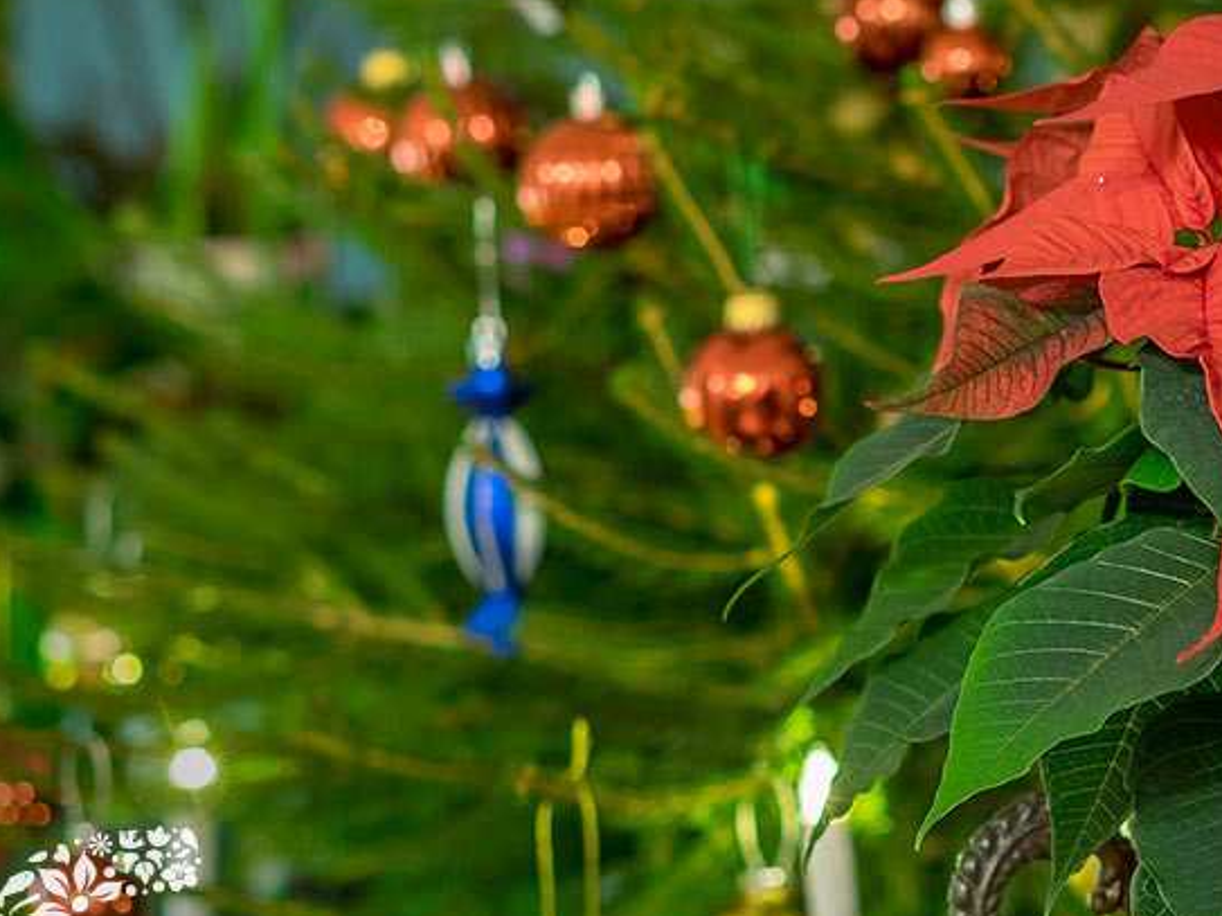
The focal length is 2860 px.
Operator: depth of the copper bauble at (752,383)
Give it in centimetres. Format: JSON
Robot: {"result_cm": 93.2}
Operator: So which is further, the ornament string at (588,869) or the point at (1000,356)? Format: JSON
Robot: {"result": "ornament string at (588,869)"}
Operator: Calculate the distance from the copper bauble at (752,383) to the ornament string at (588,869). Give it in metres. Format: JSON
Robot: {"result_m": 0.212}
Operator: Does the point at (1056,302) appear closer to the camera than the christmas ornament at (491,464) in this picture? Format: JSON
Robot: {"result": true}
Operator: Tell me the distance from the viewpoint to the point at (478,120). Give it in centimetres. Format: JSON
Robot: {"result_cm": 105.0}
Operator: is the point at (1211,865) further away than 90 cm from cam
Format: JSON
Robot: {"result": false}
